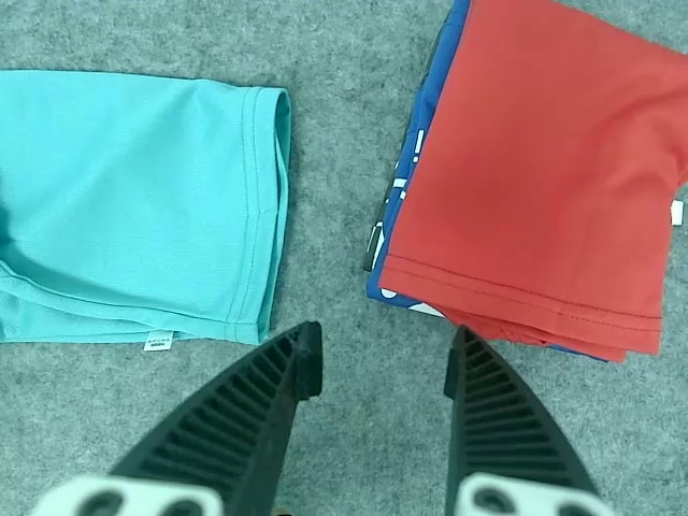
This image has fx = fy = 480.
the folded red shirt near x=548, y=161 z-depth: 25.0 cm
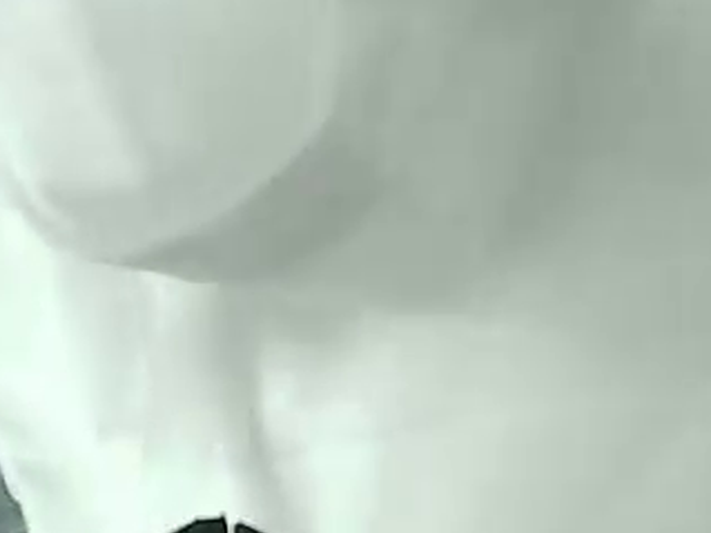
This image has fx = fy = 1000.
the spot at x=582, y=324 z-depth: 17.4 cm
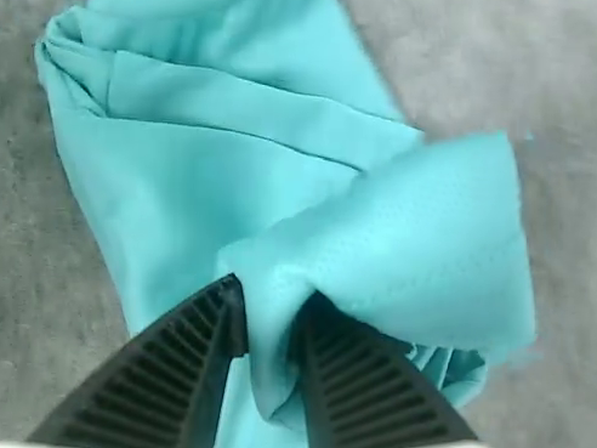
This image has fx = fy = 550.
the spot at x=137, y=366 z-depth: 9.6 cm
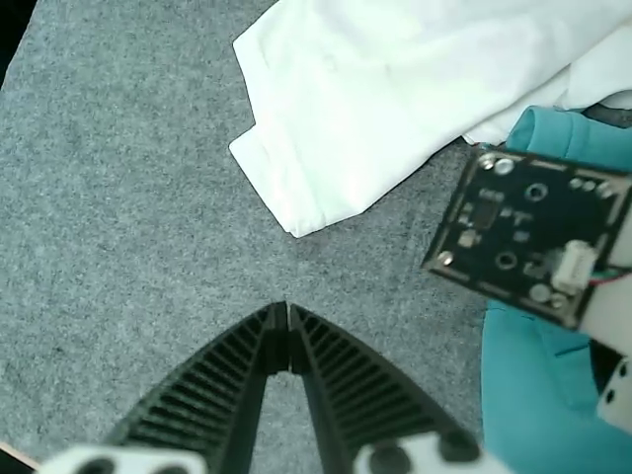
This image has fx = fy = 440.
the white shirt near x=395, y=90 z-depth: 27.0 cm
